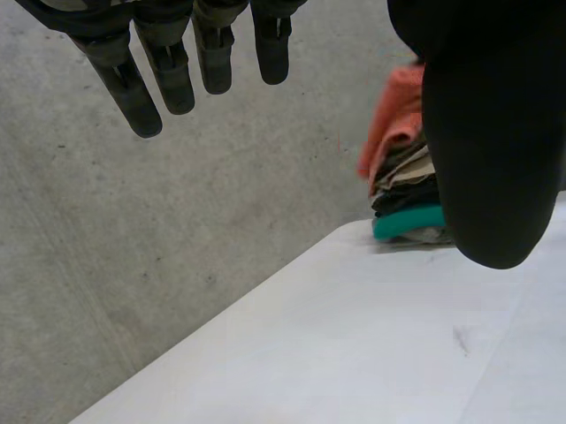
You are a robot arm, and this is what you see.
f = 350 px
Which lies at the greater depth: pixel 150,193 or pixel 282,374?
For pixel 150,193 versus pixel 282,374, the deeper object is pixel 150,193.

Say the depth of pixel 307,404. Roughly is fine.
The z-distance from the camera to pixel 307,404 is 0.37 m.

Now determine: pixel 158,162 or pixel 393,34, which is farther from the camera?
Looking at pixel 158,162 and pixel 393,34, the one further back is pixel 393,34.

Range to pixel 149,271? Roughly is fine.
Seen from the camera, pixel 149,271 lies at a depth of 0.67 m.

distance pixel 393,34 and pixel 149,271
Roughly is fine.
Between pixel 393,34 and pixel 149,271, the distance is 1.20 m.

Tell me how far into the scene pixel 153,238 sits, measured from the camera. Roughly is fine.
The camera sees pixel 153,238 at a depth of 0.68 m.

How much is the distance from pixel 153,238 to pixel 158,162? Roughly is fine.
From pixel 153,238 to pixel 158,162 it is 0.16 m.

